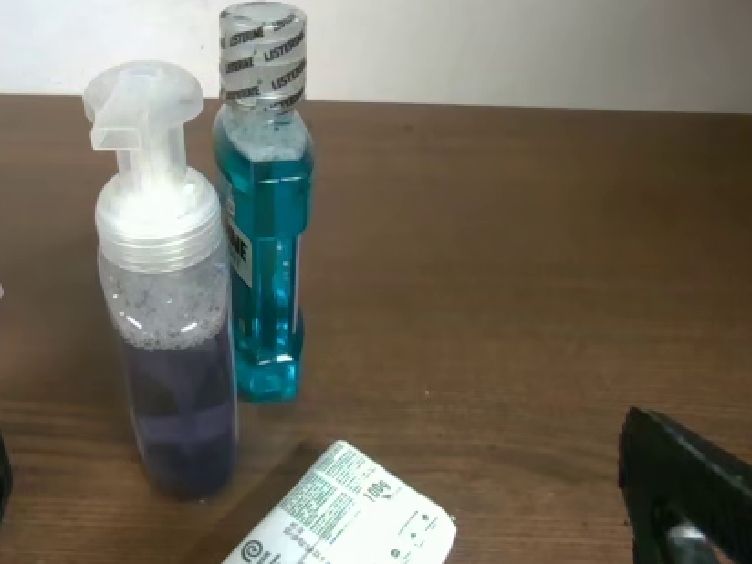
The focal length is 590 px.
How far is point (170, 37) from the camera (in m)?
0.57
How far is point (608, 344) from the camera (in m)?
0.33
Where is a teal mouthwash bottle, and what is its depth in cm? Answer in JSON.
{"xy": [261, 130], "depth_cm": 21.5}
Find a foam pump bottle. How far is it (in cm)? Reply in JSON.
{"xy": [163, 267], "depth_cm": 18.5}
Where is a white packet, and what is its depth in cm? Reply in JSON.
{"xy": [351, 519], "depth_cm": 20.7}
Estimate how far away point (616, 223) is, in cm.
42.8
